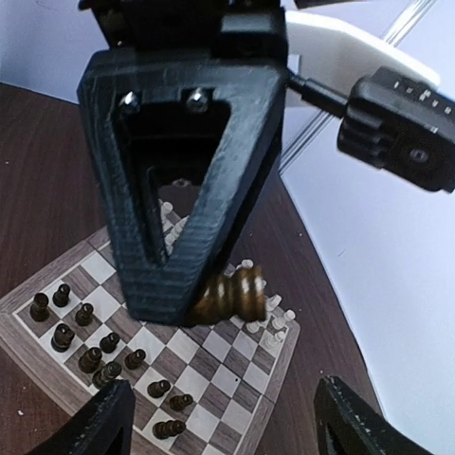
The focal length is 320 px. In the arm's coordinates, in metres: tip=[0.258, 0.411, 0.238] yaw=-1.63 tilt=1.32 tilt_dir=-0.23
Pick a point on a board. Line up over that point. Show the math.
Board: at (222, 364)
Where the gripper would land: (85, 450)
Error right in the picture ≈ 0.125 m
Error up in the picture ≈ 0.116 m
Picture right, in the arm's axes = (cos(yaw), sin(yaw)) = (cos(-1.63), sin(-1.63)) = (-0.059, -0.998)
Picture up, in the arm's axes = (-sin(yaw), cos(yaw)) = (0.998, -0.059)
Move = error right * picture right + error up * picture up = 0.125 * (-0.059, -0.998) + 0.116 * (0.998, -0.059) = (0.108, -0.132) m
Goal = tip + move = (0.258, 0.411) + (0.108, -0.132) = (0.366, 0.279) m
Distance to move = sqrt(0.108^2 + (-0.132)^2) = 0.171 m
Already lined up (within 0.02 m)? 0.171 >= 0.02, so no
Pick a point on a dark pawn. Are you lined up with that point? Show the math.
Dark pawn: at (39, 308)
Where the gripper would land: (85, 450)
Error right in the picture ≈ -0.074 m
Error up in the picture ≈ 0.102 m
Picture right, in the arm's axes = (cos(yaw), sin(yaw)) = (cos(-1.63), sin(-1.63)) = (-0.059, -0.998)
Picture up, in the arm's axes = (-sin(yaw), cos(yaw)) = (0.998, -0.059)
Move = error right * picture right + error up * picture up = -0.074 * (-0.059, -0.998) + 0.102 * (0.998, -0.059) = (0.106, 0.068) m
Goal = tip + move = (0.258, 0.411) + (0.106, 0.068) = (0.364, 0.479) m
Distance to move = sqrt(0.106^2 + 0.068^2) = 0.126 m
Lined up (within 0.02 m)? 0.126 >= 0.02, so no
